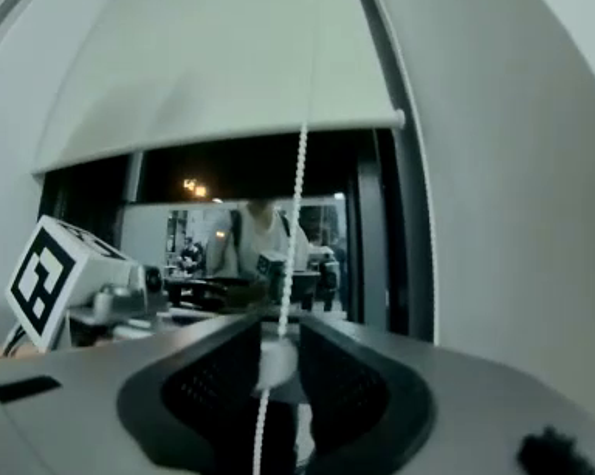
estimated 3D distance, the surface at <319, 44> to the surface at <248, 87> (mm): 136
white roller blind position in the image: <234, 50>
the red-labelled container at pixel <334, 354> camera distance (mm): Not visible.
